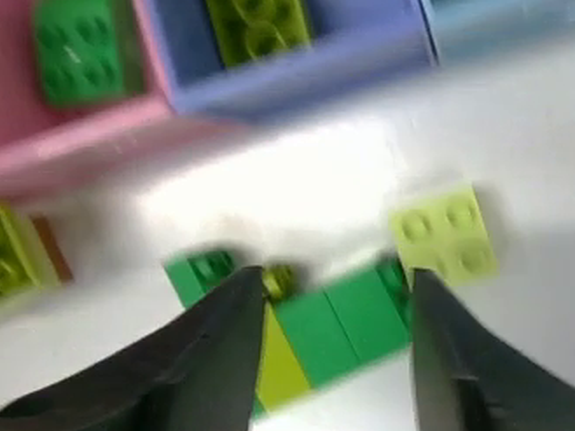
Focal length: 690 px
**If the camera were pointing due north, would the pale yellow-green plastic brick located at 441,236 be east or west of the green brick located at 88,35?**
east

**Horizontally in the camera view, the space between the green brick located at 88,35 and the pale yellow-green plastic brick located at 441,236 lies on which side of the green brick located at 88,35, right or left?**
right

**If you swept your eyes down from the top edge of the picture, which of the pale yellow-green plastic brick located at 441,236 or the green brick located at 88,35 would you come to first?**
the green brick

